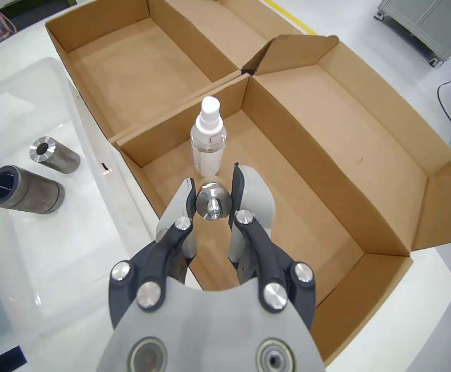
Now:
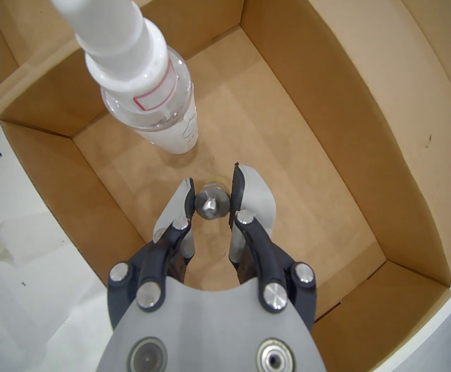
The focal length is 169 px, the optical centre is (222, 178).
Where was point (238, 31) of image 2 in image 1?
[240, 111]
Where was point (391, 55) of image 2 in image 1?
[326, 117]
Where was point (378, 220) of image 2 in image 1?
[346, 218]
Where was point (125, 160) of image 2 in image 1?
[173, 181]
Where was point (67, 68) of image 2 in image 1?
[158, 127]
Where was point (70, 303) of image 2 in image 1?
hidden
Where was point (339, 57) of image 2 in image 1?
[293, 122]
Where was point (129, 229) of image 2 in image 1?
hidden
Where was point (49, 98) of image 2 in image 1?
[143, 142]
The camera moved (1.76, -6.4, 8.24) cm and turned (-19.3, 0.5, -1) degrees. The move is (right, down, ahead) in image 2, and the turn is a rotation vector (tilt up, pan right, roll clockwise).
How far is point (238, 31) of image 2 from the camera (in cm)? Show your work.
In image 1: (240, 111)
Lens distortion: too large to triangulate
Depth by eye ≈ 16.4 cm
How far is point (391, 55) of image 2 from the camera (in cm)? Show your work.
In image 1: (326, 117)
Lens distortion: too large to triangulate
Depth by eye ≈ 12.3 cm
